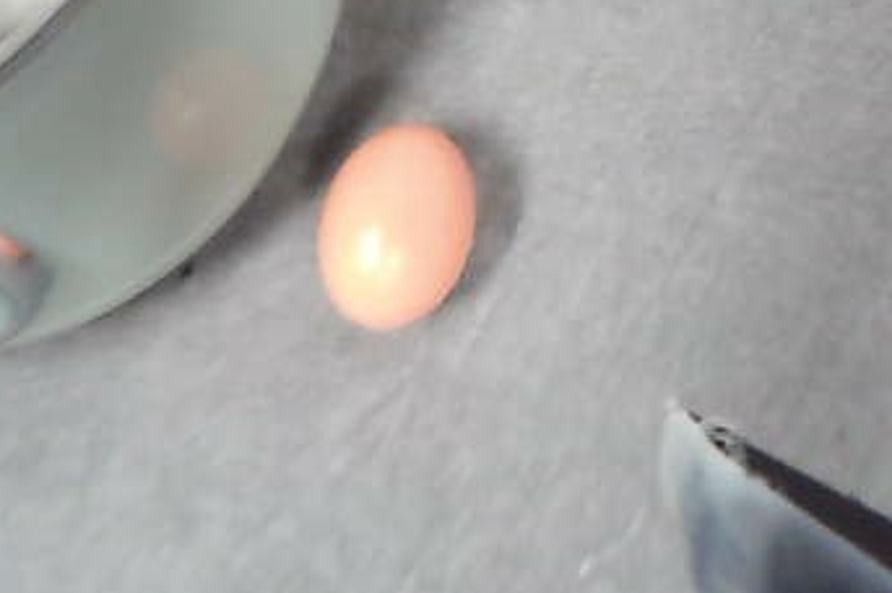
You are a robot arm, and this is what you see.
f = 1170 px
### How far should the hand move laterally to line up with the egg at (396, 224)?
Just about 1.2 inches to the right.

### how far forward must the claw go to be level with the egg at (396, 224)
Still 7.0 inches.

